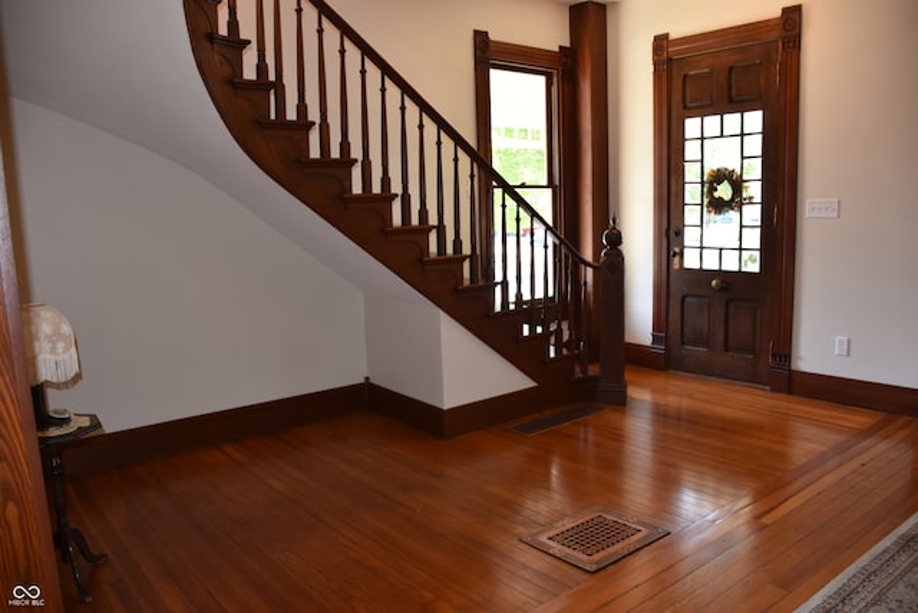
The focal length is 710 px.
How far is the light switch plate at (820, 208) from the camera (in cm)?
466.4
